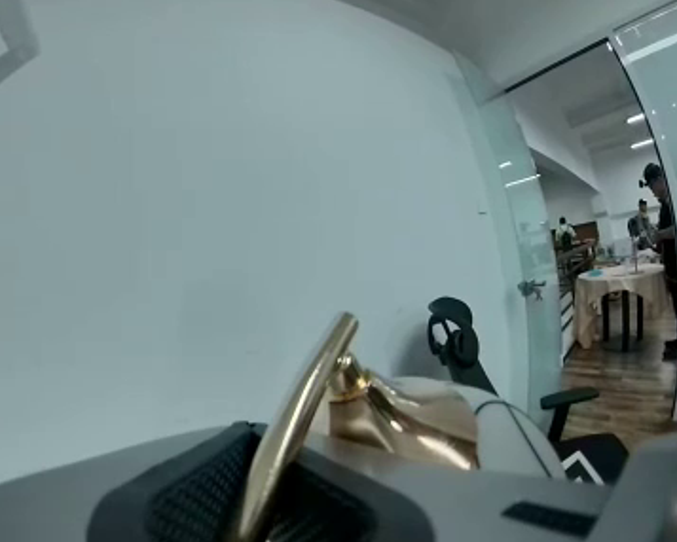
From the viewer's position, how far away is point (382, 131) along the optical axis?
1.076m

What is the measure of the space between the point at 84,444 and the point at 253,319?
0.510 m

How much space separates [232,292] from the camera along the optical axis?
0.664 metres

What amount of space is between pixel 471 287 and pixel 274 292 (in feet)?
3.105

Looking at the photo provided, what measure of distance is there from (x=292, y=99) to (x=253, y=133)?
216mm

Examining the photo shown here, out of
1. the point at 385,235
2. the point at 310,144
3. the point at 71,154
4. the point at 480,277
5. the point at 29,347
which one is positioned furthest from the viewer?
the point at 480,277

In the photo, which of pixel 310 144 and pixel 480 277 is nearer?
pixel 310 144

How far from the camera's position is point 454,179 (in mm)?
1327

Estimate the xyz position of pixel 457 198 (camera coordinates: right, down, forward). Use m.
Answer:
(0.549, -0.325, 1.320)

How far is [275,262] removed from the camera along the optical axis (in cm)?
74.5

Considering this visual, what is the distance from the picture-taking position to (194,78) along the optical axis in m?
0.661

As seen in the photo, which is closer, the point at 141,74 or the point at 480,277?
the point at 141,74

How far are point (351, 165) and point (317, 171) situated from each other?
0.481 feet

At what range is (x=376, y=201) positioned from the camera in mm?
997

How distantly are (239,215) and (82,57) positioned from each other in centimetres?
65.5

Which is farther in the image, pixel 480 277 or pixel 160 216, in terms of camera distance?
pixel 480 277

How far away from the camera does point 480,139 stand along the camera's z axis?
1.587 meters

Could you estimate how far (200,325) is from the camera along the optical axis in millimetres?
606

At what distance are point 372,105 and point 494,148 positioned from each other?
39.38 inches

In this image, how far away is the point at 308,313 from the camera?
0.786 meters

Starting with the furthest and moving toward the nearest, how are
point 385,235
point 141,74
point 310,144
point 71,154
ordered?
point 385,235 → point 310,144 → point 141,74 → point 71,154

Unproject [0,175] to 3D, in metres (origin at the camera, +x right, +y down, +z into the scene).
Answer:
(-0.743, -0.243, 0.342)

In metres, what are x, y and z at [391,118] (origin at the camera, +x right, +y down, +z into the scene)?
(0.238, -0.609, 1.127)
